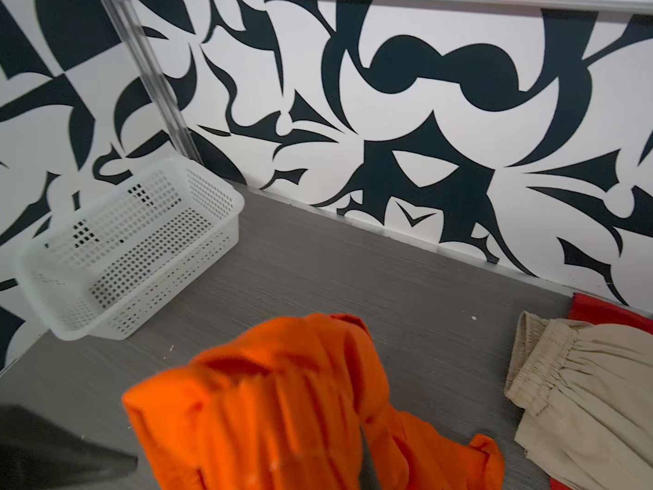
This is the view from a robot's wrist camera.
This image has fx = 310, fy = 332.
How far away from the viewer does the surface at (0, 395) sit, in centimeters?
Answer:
About 53.1 centimetres.
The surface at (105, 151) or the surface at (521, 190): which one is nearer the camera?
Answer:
The surface at (521, 190).
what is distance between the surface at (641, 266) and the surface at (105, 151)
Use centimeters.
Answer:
About 100.4 centimetres.
